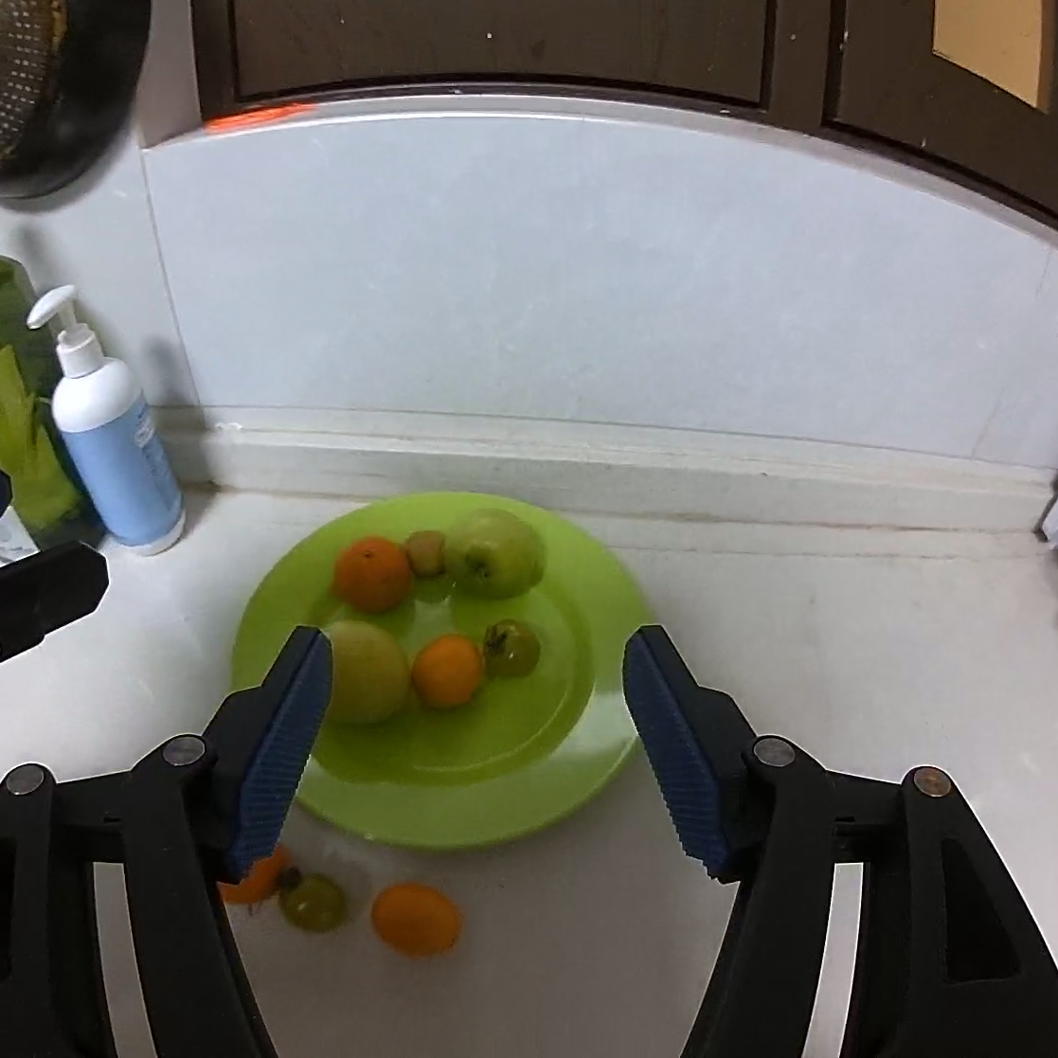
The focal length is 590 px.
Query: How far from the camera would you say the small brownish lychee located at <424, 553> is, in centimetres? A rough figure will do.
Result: 33
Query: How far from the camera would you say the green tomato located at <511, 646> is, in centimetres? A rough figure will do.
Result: 28
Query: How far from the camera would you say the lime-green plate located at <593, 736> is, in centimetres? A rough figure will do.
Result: 25
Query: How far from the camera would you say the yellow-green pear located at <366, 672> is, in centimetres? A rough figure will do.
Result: 25
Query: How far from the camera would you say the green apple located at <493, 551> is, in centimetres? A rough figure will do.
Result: 31
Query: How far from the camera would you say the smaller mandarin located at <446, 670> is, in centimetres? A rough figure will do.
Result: 27
